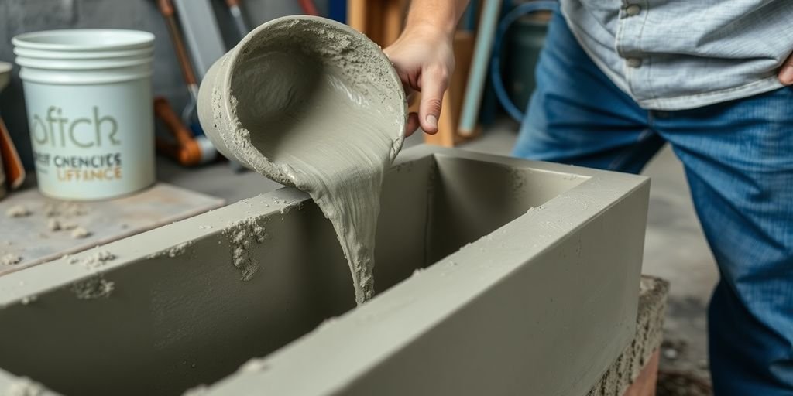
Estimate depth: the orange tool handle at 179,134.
1953 millimetres

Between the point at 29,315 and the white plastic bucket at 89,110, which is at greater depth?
the white plastic bucket at 89,110

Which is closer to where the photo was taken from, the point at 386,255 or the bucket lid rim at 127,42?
the point at 386,255

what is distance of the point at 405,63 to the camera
1107 millimetres

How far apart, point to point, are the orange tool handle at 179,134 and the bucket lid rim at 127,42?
326 millimetres

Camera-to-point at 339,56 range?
1105 millimetres

